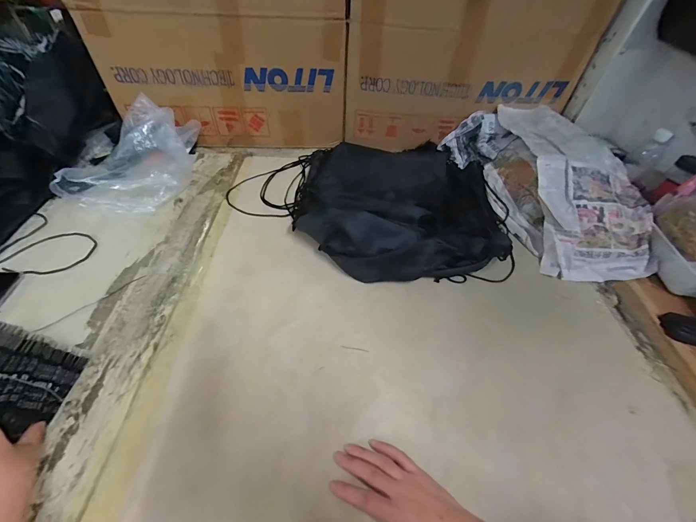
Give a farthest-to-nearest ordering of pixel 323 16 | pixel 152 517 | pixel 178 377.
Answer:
pixel 323 16 > pixel 178 377 > pixel 152 517

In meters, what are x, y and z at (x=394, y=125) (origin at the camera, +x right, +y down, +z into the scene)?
(0.128, -0.374, 0.863)

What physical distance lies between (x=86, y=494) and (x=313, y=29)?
89.2 centimetres

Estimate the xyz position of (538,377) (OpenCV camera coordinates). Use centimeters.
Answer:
(29.0, 17.8, 47.7)

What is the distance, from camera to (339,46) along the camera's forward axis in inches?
28.73

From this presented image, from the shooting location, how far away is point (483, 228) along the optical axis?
60.9cm

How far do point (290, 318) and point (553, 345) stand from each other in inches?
17.09

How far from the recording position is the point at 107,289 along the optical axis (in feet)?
1.762

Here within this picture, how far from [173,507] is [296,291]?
0.323 m

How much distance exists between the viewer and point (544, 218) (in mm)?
633

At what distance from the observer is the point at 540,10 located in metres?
0.625

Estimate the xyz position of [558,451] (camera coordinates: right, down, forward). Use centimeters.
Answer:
(27.3, 24.8, 40.7)

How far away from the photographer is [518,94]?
759 millimetres

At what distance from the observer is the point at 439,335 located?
512 millimetres

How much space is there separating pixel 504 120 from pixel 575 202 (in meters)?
0.281

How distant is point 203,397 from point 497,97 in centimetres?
90.1

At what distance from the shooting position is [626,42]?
65.4cm

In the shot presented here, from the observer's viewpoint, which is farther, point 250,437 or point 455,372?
point 455,372

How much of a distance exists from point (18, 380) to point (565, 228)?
0.865m

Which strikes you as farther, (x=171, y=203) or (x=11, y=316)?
(x=171, y=203)

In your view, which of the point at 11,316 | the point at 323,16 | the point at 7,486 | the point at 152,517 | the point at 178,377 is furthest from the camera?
the point at 323,16

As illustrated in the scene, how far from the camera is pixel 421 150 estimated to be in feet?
2.914

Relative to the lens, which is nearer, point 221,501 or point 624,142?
point 221,501
